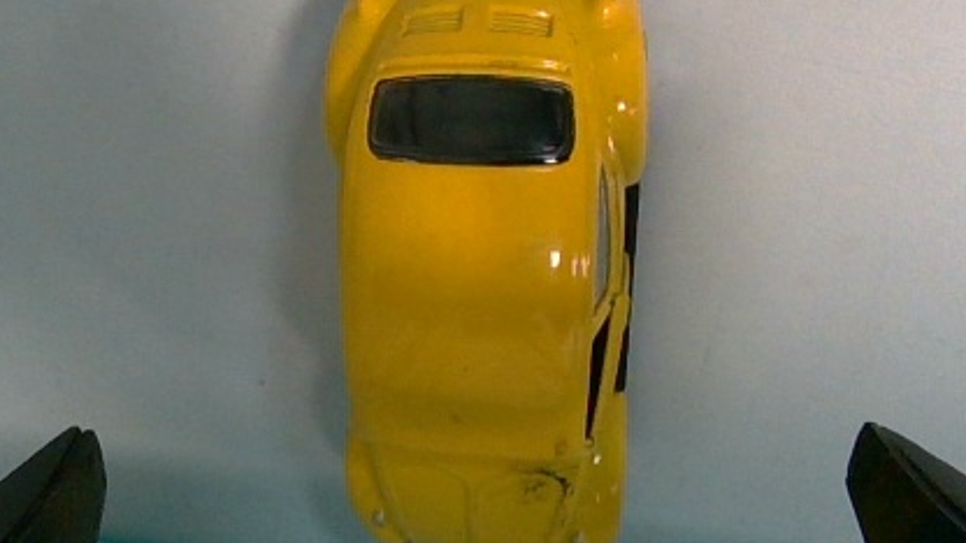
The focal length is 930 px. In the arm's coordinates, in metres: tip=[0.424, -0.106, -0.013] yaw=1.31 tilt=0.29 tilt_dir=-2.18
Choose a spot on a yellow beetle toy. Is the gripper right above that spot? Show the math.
Yellow beetle toy: at (493, 254)
Where the gripper would land: (483, 361)
Offset right in the picture: about -0.001 m
Offset up in the picture: about 0.014 m
Picture right, in the arm's axes = (cos(yaw), sin(yaw)) = (cos(1.31), sin(1.31)) = (0.258, 0.966)
Picture up, in the arm's axes = (-sin(yaw), cos(yaw)) = (-0.966, 0.258)
Move = offset right * picture right + offset up * picture up = -0.001 * (0.258, 0.966) + 0.014 * (-0.966, 0.258) = (-0.014, 0.003) m
New position = tip + move = (0.424, -0.106) + (-0.014, 0.003) = (0.410, -0.103) m
Distance to move = sqrt((-0.014)^2 + 0.003^2) = 0.014 m
Lined up (within 0.02 m)? 0.014 < 0.02, so yes
